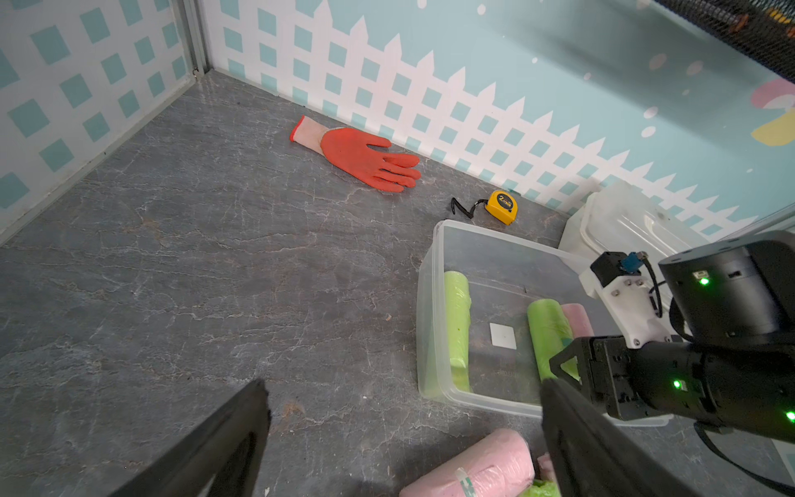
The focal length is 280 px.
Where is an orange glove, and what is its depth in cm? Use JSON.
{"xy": [385, 170], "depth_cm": 48.8}
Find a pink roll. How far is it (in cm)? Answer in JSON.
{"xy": [495, 463], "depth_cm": 27.0}
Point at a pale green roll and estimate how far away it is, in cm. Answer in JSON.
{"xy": [550, 330], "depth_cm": 38.1}
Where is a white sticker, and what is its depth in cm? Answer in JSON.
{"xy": [503, 338], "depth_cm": 39.9}
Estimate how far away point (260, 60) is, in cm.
51.2
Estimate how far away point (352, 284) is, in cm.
36.8
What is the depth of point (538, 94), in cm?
49.5
